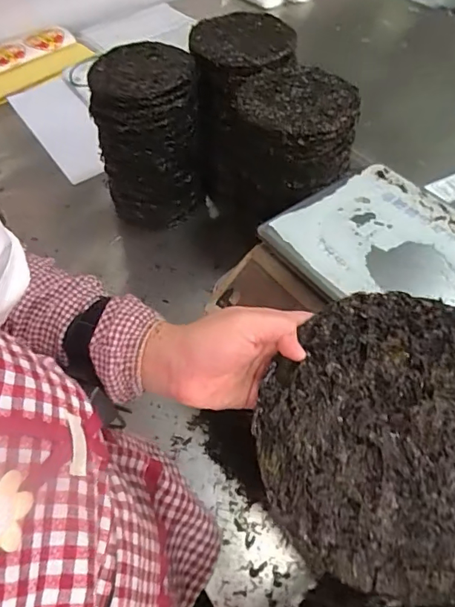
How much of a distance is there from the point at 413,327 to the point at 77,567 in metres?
0.271

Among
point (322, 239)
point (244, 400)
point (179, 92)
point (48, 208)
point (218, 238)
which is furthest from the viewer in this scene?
point (48, 208)

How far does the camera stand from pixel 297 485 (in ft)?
1.087

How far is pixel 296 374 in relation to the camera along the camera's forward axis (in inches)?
14.05

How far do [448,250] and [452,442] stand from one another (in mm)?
329

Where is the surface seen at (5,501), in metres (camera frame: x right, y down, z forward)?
(-0.113, 0.100, 0.245)

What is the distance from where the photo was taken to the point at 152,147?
33.94 inches

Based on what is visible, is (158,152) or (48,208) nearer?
(158,152)

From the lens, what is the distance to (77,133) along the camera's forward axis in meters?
1.412

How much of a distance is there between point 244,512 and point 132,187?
630 millimetres

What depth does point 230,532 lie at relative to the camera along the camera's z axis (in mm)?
669

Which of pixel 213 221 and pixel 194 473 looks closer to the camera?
pixel 194 473

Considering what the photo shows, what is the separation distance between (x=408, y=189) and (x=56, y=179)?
0.837 m

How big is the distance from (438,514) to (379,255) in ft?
1.123

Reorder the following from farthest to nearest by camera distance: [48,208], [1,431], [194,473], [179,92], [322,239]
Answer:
1. [48,208]
2. [179,92]
3. [194,473]
4. [322,239]
5. [1,431]

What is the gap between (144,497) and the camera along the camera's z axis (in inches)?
18.37

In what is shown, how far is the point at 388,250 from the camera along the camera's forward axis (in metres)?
0.601

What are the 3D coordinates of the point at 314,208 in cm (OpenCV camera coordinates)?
(11.9, -13.0, 64.2)

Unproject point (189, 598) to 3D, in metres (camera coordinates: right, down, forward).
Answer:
(-0.047, 0.365, 0.608)

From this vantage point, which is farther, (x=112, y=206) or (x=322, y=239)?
(x=112, y=206)

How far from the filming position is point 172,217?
3.249 feet

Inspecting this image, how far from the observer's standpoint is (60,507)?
0.278 metres

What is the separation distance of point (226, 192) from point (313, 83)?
0.330m
